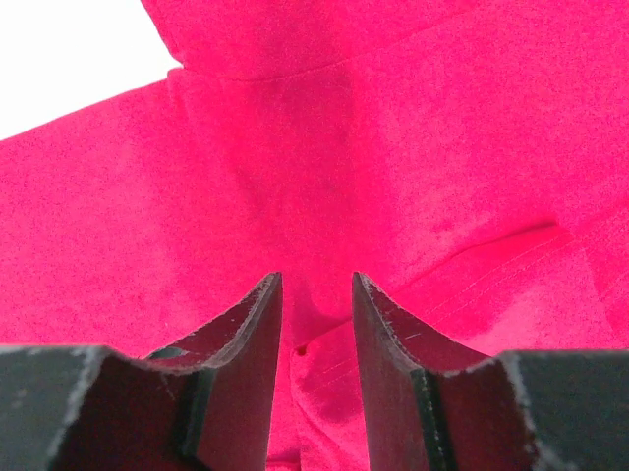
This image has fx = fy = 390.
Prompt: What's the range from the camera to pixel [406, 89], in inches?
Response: ~7.8 inches

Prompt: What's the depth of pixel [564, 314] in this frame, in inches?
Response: ~7.4 inches

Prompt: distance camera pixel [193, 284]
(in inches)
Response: ~9.9 inches

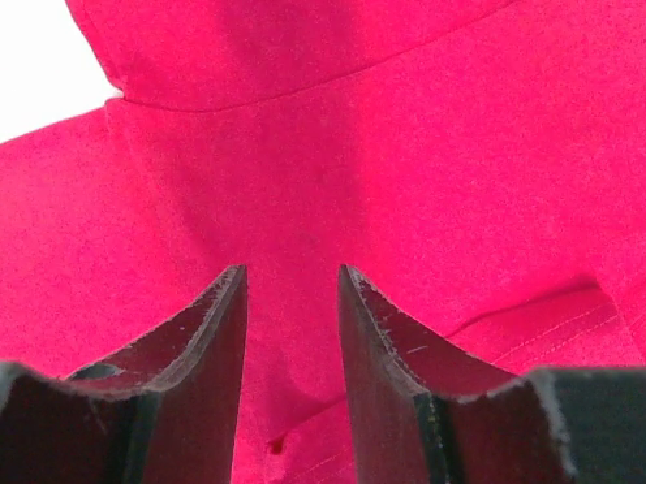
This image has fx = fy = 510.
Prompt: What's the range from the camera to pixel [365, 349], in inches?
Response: ~3.7 inches

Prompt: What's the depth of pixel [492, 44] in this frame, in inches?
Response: ~7.6 inches

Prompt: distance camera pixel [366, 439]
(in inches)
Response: ~3.7 inches

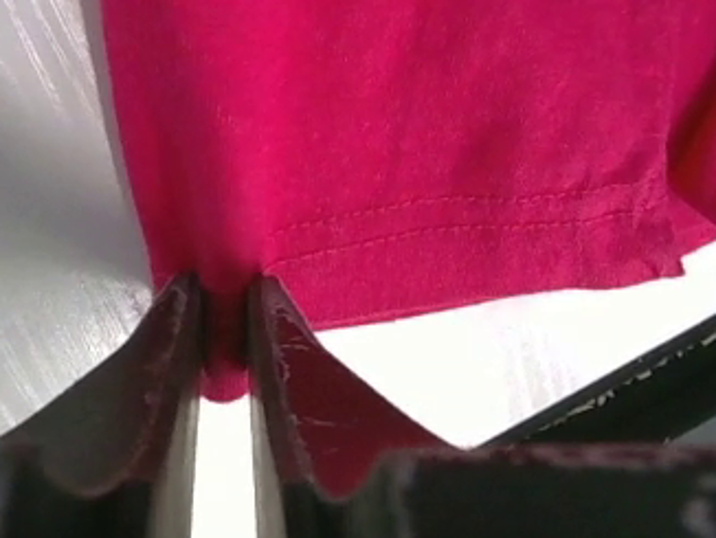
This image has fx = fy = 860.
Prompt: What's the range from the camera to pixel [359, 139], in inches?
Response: ~5.7 inches

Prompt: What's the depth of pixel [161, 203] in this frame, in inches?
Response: ~5.3 inches

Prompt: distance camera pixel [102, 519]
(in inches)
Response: ~1.7 inches

